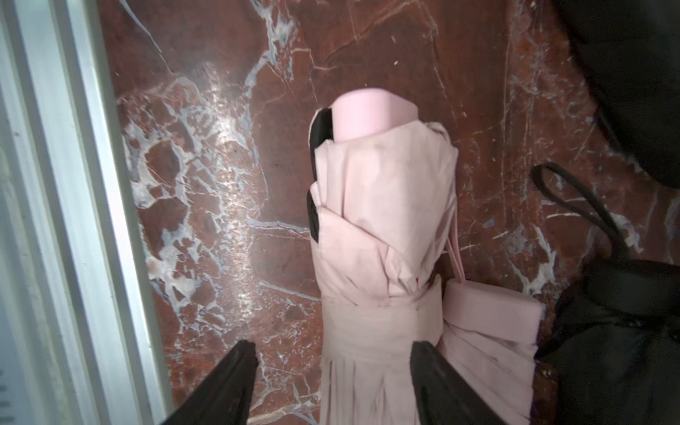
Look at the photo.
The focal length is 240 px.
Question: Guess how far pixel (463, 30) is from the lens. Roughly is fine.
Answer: Approximately 15 cm.

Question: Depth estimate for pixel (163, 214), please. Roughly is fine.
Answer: About 16 cm from the camera.

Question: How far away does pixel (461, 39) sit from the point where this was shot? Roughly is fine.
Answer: That's 15 cm.

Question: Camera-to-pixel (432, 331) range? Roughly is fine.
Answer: Roughly 12 cm from the viewpoint.

